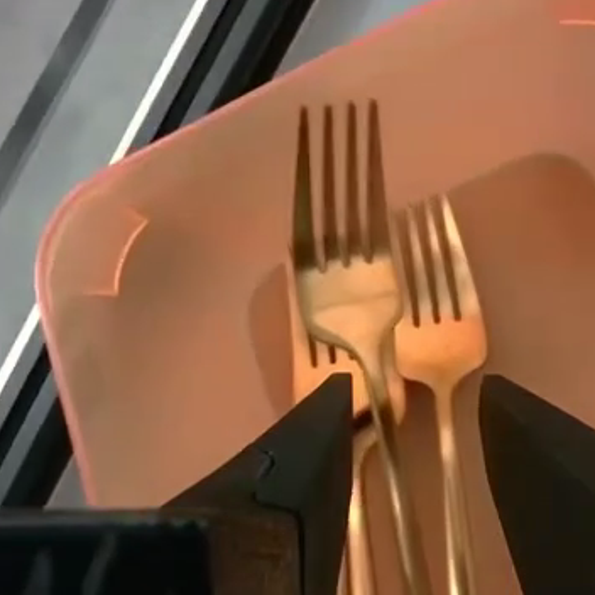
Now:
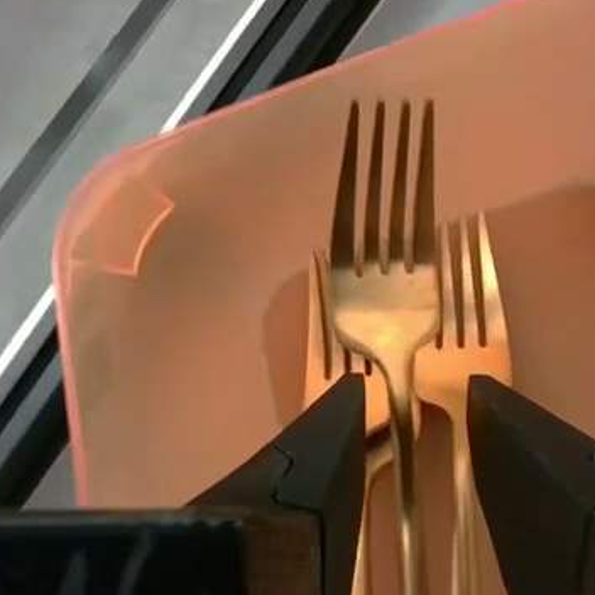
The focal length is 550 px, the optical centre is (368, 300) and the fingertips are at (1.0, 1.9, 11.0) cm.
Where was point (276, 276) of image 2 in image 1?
[252, 275]
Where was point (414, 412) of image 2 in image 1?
[395, 392]
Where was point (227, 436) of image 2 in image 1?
[226, 427]
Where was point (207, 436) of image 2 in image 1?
[206, 429]
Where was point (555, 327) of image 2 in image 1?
[524, 294]
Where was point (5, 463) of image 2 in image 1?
[18, 476]
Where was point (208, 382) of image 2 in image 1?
[201, 379]
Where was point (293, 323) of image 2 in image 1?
[276, 313]
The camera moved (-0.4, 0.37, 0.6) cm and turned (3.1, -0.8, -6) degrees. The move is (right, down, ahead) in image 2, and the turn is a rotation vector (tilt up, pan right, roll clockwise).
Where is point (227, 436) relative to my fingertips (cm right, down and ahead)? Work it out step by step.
Match in image 1: (226, 427)
Lens distortion: small
Corrected for the turn = (226, 427) rotated by (-3.1, 0.8, 6) degrees = (218, 443)
Disparity in x = 218 - 227 = -9 px, too small to triangulate
Depth by eye ≈ 15.3 cm
Right of the camera = (x - centre x) · depth / focal length = (227 - 368) · 15.3 / 550 = -3.9 cm
Down from the camera = (y - centre y) · depth / focal length = (436 - 300) · 15.3 / 550 = 3.8 cm
Offset = (right, down, depth) - fingertips = (-3.9, 3.8, 15.3) - (1.0, 1.9, 11.0) = (-4.9, 1.9, 4.3) cm
Between the fingers? no
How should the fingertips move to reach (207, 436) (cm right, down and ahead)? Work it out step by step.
Match in image 1: (206, 429)
Lens distortion: small
Corrected for the turn = (206, 429) rotated by (-3.1, 0.8, 6) degrees = (198, 443)
Disparity in x = 198 - 207 = -9 px, too small to triangulate
Depth by eye ≈ 15.4 cm
Right of the camera = (x - centre x) · depth / focal length = (207 - 368) · 15.4 / 550 = -4.5 cm
Down from the camera = (y - centre y) · depth / focal length = (436 - 300) · 15.4 / 550 = 3.8 cm
Offset = (right, down, depth) - fingertips = (-4.5, 3.8, 15.4) - (1.0, 1.9, 11.0) = (-5.5, 1.9, 4.4) cm
Between the fingers? no
